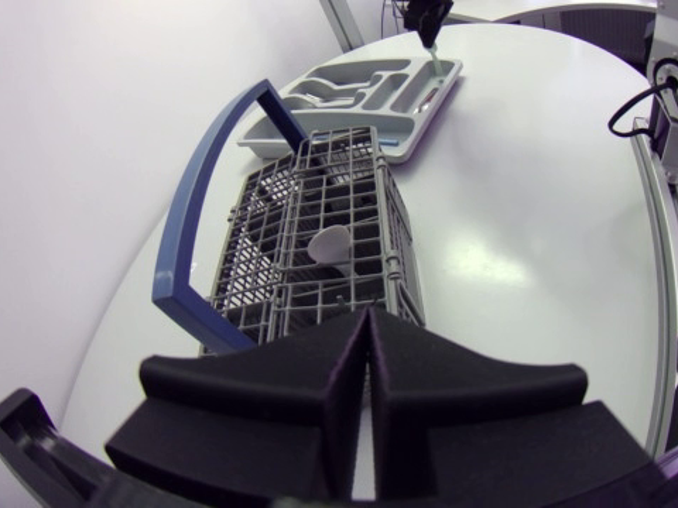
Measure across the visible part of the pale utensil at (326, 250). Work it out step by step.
Physical size: about 2.7 cm
Edges: (308, 250), (349, 250)
Size in pixels = 349 - 308 = 41 px
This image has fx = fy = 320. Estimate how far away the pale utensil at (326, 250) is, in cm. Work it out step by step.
Distance = focal length * physical size / size in pixels = 320 * 2.7 / 41 = 21.1 cm
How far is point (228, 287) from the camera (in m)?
0.24
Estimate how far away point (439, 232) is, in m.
0.34
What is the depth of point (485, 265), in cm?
29.6
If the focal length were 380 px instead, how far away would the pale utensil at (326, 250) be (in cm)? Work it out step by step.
Distance = focal length * physical size / size in pixels = 380 * 2.7 / 41 = 25.0 cm
